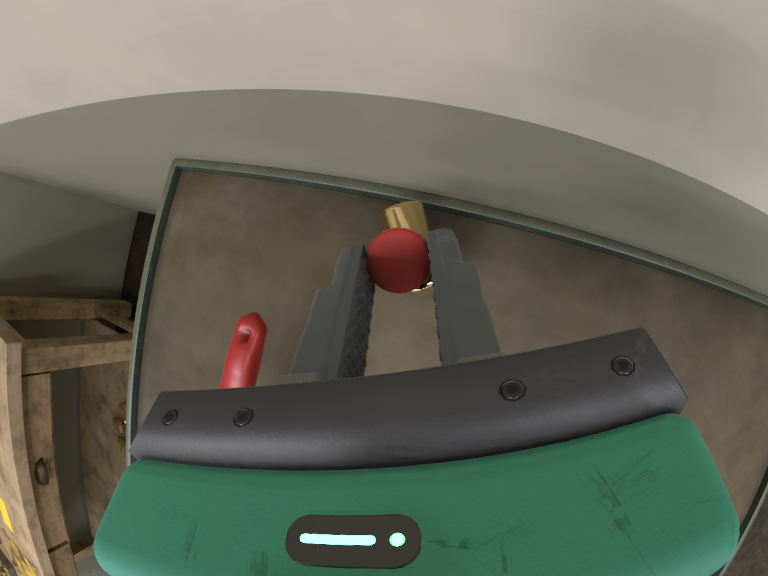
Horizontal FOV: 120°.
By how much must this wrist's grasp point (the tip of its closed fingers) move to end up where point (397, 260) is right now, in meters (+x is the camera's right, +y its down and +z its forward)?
(-0.002, 0.002, -0.010)

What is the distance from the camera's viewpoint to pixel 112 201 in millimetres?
1173

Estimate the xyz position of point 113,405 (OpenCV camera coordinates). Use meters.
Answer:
(-1.124, 0.488, 1.184)

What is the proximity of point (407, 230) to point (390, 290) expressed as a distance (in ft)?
0.080

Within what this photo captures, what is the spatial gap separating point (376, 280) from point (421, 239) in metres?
0.024

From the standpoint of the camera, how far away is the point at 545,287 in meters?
0.252

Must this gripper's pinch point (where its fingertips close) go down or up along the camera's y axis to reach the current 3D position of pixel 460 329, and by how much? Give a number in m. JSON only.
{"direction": "down", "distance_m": 0.023}

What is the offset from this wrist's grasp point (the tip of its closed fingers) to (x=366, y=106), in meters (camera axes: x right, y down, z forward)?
(-0.014, -0.067, -0.005)

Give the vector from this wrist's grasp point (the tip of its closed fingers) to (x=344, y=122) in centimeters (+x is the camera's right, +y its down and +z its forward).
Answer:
(-2.7, -7.0, 1.8)

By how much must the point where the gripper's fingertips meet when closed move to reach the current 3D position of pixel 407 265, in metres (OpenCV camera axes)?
(0.002, 0.004, -0.011)

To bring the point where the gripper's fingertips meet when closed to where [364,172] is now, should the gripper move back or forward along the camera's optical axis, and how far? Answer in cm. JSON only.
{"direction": "forward", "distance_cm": 9.7}

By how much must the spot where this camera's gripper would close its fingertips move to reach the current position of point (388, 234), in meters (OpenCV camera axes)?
(-0.005, -0.008, -0.011)

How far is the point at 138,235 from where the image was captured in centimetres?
147.5

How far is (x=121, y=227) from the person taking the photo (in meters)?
1.401

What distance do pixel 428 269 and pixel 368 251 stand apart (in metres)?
0.024

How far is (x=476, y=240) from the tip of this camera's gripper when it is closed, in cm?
12.8

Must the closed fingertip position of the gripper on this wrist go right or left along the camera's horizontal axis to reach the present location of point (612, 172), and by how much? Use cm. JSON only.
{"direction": "right", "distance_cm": 9.6}

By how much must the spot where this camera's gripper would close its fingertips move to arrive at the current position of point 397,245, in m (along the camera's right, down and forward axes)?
(-0.002, -0.004, -0.011)

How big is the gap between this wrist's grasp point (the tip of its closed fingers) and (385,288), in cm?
1.6

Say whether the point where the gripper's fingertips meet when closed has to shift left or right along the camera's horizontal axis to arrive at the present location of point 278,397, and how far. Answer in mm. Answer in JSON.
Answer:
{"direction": "left", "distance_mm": 28}
